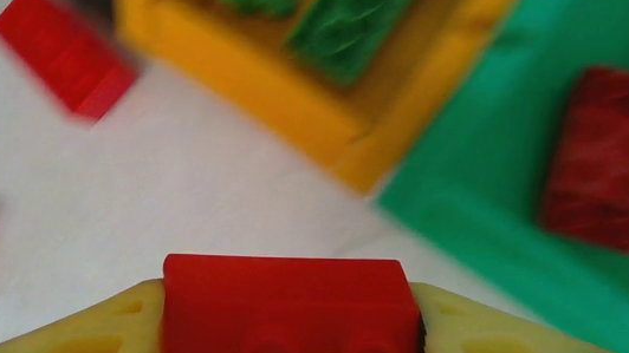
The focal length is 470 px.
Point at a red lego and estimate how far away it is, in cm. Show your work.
Position in the image: (285, 338)
Opposite edges: (163, 336), (419, 336)
Apparent size = 419 - 163 = 256 px
Actual size ≈ 4.0 cm
Depth = focal length · actual size / apparent size = 470 · 4.0 / 256 = 7.3 cm
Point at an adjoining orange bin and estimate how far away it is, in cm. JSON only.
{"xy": [360, 129], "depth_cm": 15.5}
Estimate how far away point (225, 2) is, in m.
0.201
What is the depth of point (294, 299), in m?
0.073
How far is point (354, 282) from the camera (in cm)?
7.7
